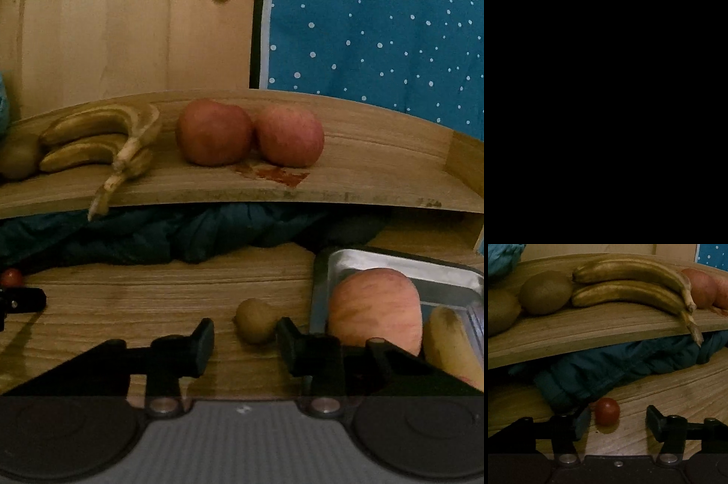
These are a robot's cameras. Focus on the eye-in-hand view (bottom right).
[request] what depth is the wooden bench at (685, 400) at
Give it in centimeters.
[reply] I'd say 18.2 centimeters.
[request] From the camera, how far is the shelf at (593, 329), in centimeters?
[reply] Depth: 16.7 centimeters.
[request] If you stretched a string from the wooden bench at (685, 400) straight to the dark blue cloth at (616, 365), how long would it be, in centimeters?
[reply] 9.2 centimeters or so.
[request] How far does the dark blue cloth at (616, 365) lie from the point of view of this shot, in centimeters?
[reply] Approximately 16.9 centimeters.
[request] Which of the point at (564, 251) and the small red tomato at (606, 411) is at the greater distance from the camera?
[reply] The point at (564, 251).
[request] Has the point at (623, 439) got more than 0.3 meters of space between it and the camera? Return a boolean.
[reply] false
